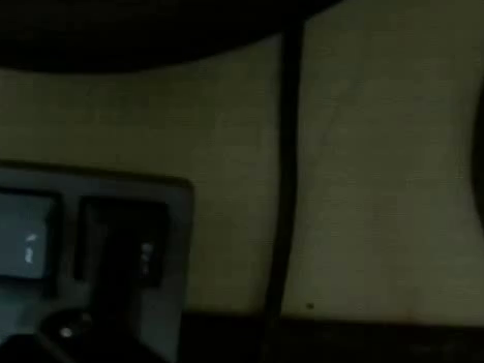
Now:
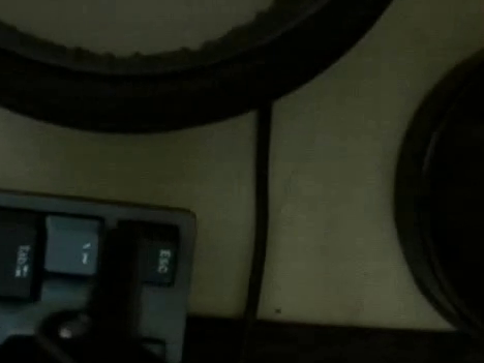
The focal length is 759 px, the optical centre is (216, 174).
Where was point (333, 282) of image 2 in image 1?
[387, 271]
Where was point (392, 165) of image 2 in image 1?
[471, 112]
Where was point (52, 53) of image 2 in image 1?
out of view
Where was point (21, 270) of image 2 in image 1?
out of view
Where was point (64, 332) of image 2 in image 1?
on the gripper
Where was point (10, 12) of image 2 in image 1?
out of view
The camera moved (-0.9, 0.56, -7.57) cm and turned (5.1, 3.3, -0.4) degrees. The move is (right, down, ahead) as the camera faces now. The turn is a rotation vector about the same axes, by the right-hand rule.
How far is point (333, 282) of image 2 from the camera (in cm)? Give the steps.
Same point in image 1: (387, 271)
Lens distortion: small
With the camera's turn undone = (387, 271) rotated by (-5.1, -3.3, 0.4) degrees = (343, 340)
Shift in y = 340 - 282 = 58 px
Pixels from centre = 340 - 174 = 166 px
Depth = (focal length * move down - pixels from centre * move ahead) / shift = (759 * 0.56 - 166 * (-7.57)) / 58 = (425.04 - (-1256.62)) / 58 = 1681.66 / 58 = 29.0 cm
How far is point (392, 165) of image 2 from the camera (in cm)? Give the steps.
Same point in image 1: (471, 112)
Lens distortion: small
With the camera's turn undone = (471, 112) rotated by (-5.1, -3.3, 0.4) degrees = (423, 182)
Shift in x = 423 - 392 = 31 px
Pixels from centre = 423 - 216 = 207 px
Depth = (focal length * move right - pixels from centre * move ahead) / shift = (759 * (-0.9) - 207 * (-7.57)) / 31 = (-683.1 - (-1566.99)) / 31 = 883.89 / 31 = 28.5 cm
